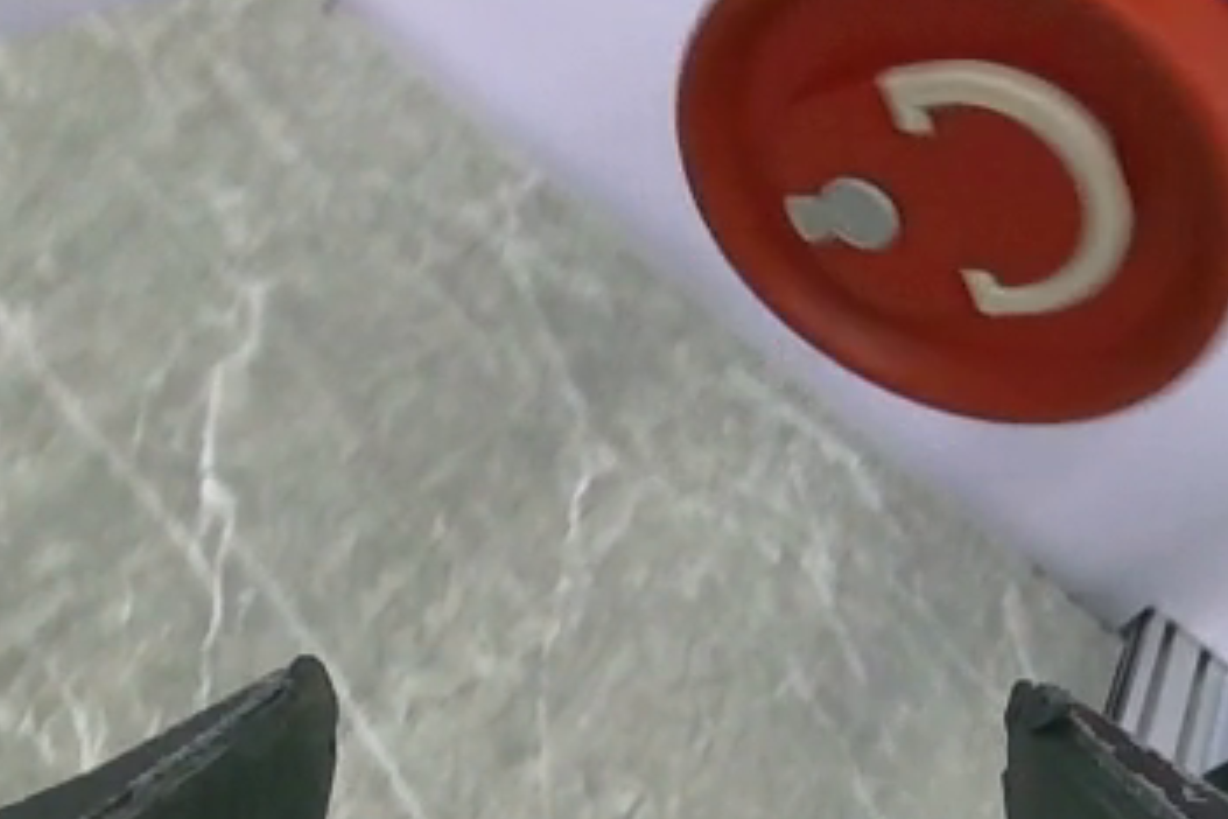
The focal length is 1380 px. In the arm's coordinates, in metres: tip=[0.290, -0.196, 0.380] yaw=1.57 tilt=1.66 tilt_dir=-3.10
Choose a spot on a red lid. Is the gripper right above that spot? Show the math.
Red lid: pixel (984, 134)
Going straight down, the gripper lands: below the image
Offset right in the image ~ 0.045 m
Offset up in the image ~ 0.127 m
Image right, in the arm's axes = (cos(yaw), sin(yaw)) = (cos(1.57), sin(1.57)) = (0.001, 1.000)
Image up, in the arm's axes = (-sin(yaw), cos(yaw)) = (-1.000, 0.001)
Move = offset right * image right + offset up * image up = 0.045 * (0.001, 1.000) + 0.127 * (-1.000, 0.001) = (-0.127, 0.045) m
New position = tip + move = (0.290, -0.196) + (-0.127, 0.045) = (0.163, -0.151) m
Length of the move = sqrt((-0.127)**2 + 0.045**2) = 0.135 m
Lined up (within 0.02 m)? 0.135 >= 0.02, so no
